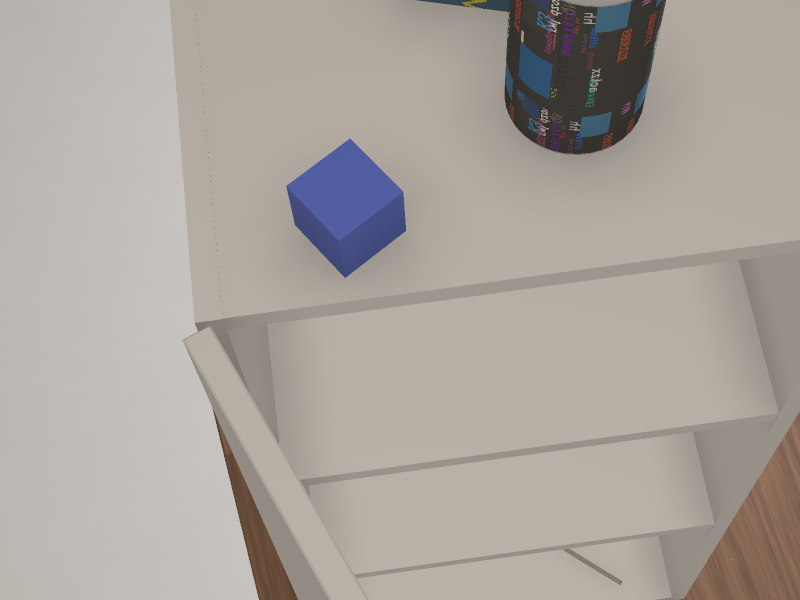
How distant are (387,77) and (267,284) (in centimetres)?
12.2

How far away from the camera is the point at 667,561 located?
50.86 inches

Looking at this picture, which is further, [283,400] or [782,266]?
[283,400]

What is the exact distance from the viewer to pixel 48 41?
2.34 metres

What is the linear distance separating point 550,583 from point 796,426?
289 millimetres

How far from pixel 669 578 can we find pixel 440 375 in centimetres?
51.3

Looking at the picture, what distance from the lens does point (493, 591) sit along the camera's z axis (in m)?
1.30

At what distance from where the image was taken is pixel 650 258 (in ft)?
2.10

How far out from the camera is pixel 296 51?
0.70m

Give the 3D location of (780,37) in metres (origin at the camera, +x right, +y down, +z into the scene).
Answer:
(0.184, -0.127, 0.688)

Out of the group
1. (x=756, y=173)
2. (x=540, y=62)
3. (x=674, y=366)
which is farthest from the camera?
(x=674, y=366)

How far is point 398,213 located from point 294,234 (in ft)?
0.17

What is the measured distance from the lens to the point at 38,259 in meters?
2.17

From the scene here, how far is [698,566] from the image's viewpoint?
3.925ft

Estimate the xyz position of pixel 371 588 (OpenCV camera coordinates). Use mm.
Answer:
(-26, 266, 1309)

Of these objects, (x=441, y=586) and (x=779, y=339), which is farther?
(x=441, y=586)

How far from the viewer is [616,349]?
0.88 metres
